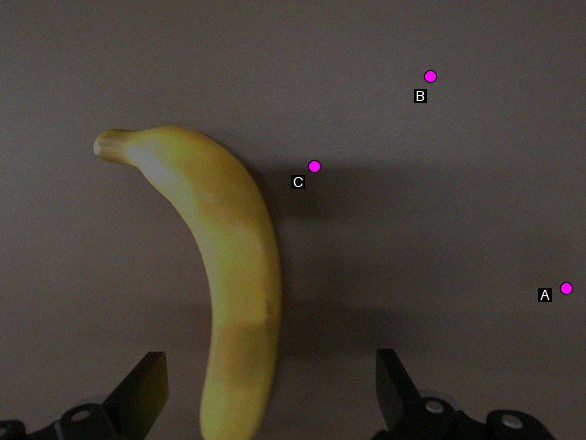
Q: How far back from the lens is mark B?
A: ~6.7 inches
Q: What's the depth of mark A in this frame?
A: ~7.2 inches
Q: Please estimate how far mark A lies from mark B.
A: ~5.1 inches
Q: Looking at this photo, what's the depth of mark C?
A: ~7.3 inches
